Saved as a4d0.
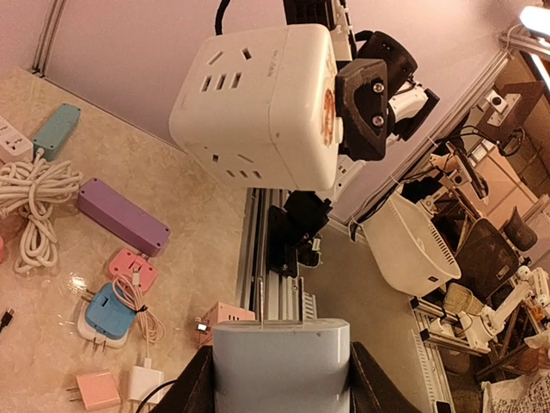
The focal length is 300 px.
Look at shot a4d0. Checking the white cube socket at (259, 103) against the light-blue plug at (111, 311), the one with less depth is the white cube socket.
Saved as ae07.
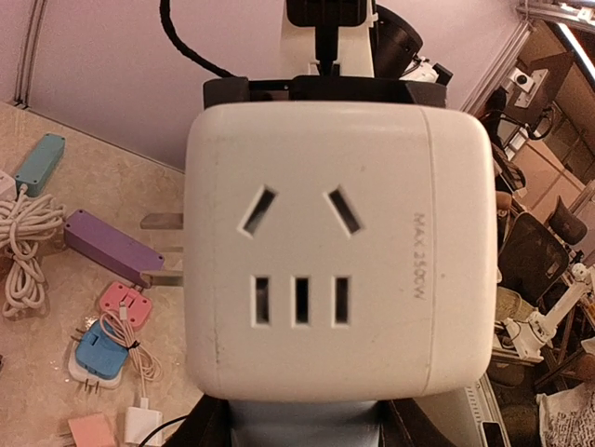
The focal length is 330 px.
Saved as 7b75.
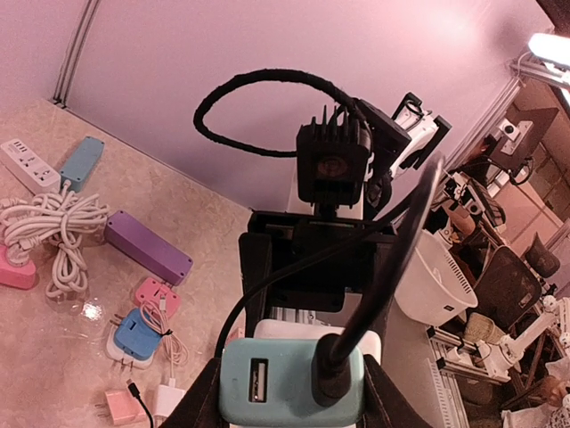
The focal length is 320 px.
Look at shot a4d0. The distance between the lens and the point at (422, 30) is 0.575 metres.
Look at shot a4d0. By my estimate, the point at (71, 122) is 0.487 metres from the camera.
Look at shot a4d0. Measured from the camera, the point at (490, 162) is 3.560 metres away.
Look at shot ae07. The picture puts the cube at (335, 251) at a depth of 0.053 metres.
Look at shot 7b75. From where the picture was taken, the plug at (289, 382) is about 0.076 metres away.
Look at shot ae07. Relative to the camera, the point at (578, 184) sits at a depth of 3.032 metres.
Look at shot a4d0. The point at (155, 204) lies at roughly 0.532 metres from the camera.
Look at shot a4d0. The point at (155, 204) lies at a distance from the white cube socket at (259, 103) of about 0.487 metres.
